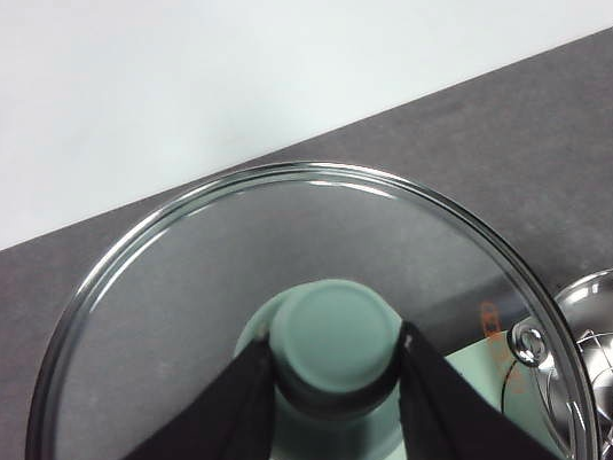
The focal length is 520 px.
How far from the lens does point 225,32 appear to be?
0.486 metres

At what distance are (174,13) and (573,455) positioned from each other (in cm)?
44.2

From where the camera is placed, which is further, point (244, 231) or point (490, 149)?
point (490, 149)

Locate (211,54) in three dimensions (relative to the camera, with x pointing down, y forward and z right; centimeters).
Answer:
(-16.6, 49.7, -9.0)

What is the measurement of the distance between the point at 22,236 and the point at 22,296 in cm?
7.1

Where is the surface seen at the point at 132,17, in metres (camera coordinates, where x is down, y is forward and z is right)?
(-0.179, 0.447, -0.146)

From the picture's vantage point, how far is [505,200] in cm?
54.3

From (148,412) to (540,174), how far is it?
0.507m

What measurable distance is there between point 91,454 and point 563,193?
1.705ft

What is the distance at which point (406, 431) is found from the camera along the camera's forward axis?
11.3 centimetres

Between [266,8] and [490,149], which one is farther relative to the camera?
[490,149]

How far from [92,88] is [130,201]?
15.3cm

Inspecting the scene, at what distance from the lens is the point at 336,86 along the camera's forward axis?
58.2cm

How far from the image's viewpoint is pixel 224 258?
18.0 centimetres

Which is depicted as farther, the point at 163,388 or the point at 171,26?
the point at 171,26

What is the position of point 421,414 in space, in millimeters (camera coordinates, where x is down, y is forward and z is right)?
(34, 97, 21)

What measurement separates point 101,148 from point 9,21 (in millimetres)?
144

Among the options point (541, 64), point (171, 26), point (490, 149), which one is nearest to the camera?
point (171, 26)

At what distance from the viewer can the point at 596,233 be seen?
509 mm

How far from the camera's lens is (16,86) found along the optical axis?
457mm

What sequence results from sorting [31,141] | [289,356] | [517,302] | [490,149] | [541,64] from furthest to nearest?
1. [541,64]
2. [490,149]
3. [31,141]
4. [517,302]
5. [289,356]

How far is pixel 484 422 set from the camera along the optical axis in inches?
3.13

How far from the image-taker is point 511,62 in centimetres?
65.4
